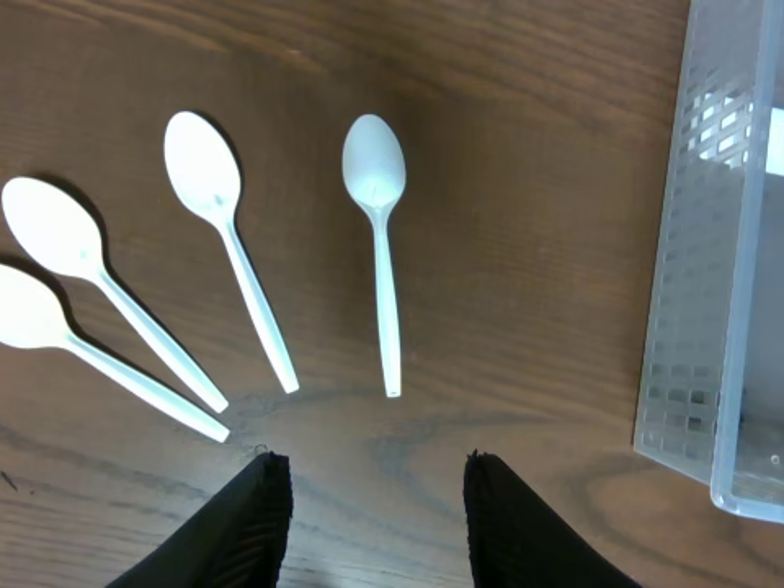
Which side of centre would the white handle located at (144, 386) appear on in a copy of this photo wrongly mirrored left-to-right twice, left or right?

Left

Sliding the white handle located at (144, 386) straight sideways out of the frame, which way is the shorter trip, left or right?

Left

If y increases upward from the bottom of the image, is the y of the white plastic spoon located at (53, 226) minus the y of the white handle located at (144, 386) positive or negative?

Positive

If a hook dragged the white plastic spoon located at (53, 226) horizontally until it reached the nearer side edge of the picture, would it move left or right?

Left

